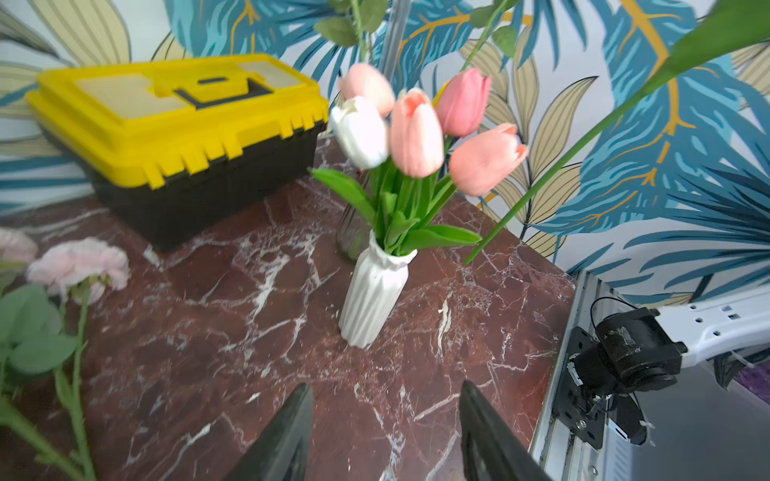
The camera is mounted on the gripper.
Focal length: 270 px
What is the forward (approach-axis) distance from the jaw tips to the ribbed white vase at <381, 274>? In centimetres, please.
Close to 17.8 centimetres.
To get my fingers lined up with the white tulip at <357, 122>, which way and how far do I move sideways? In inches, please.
Approximately 0.6 inches left.
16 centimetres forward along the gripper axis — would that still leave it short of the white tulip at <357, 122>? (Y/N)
N
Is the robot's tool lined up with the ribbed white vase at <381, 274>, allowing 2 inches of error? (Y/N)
N
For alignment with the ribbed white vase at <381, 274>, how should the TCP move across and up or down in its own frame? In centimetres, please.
Move 0.3 centimetres left and 7.3 centimetres down.
